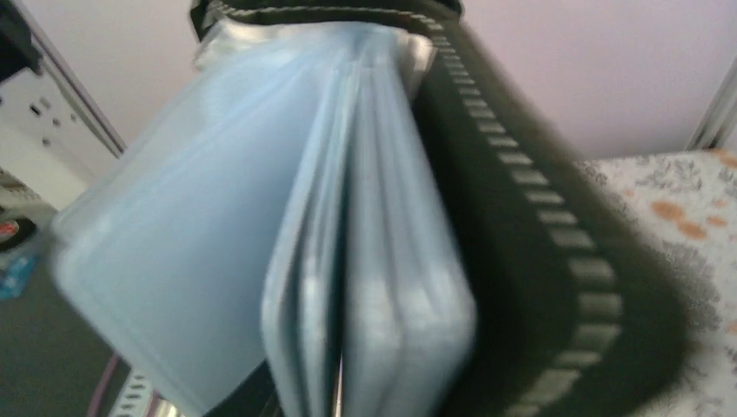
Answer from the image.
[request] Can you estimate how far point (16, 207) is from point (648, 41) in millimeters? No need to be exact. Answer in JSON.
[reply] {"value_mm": 1158}
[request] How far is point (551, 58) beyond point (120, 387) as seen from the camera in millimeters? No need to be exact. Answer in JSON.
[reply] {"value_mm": 91}
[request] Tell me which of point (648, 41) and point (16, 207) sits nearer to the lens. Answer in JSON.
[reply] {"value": "point (648, 41)"}
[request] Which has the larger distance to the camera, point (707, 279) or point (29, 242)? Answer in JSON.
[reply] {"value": "point (29, 242)"}
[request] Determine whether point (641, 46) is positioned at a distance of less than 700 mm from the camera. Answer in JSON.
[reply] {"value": true}
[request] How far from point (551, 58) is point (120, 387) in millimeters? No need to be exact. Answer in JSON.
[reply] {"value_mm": 723}
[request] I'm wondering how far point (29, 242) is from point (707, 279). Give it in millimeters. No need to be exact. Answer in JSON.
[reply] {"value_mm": 1042}
